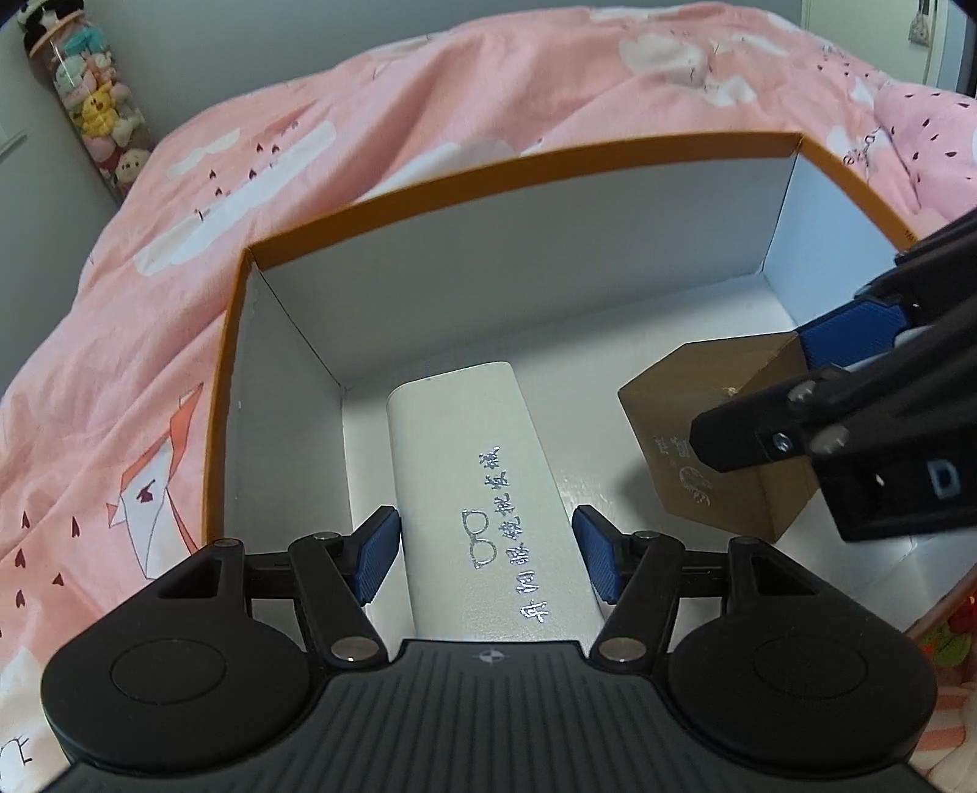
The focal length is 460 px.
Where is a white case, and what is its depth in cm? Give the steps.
Position in the image: (482, 488)
Edges: (403, 538), (561, 500)
Size in the image = sqrt((561 - 403)**2 + (538 - 500)**2) = 163 px
Actual size ~ 5.2 cm
Distance = focal length * actual size / size in the image = 460 * 5.2 / 163 = 14.7 cm
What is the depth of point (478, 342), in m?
0.263
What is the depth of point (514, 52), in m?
0.316
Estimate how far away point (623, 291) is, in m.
0.257
